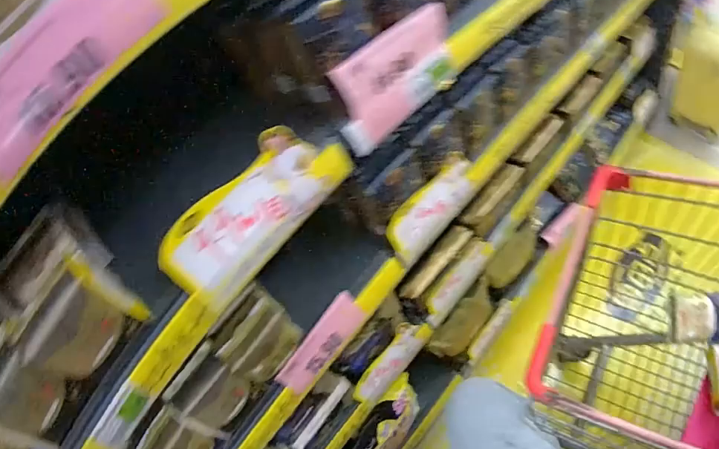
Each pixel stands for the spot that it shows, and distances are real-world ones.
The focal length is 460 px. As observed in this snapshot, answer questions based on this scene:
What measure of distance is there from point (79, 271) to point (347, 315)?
15.16 inches

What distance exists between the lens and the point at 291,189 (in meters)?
0.447

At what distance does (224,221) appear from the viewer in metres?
0.410

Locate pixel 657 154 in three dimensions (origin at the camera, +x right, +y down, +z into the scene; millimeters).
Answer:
(1000, -268, 1310)

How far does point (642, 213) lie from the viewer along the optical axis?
1267 millimetres

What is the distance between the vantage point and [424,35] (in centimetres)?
47.9

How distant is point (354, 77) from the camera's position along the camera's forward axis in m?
0.449

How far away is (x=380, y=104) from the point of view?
18.96 inches

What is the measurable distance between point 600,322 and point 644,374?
123 millimetres

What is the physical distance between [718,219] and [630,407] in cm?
105.7

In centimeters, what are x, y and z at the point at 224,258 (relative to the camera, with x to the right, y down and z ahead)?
(-12.9, 2.9, 41.8)

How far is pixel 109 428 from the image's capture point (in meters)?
0.369

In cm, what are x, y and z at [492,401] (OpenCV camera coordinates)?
(19.6, 27.0, 63.5)

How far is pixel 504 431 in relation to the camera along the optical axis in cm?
58.8

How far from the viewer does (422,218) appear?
2.152ft
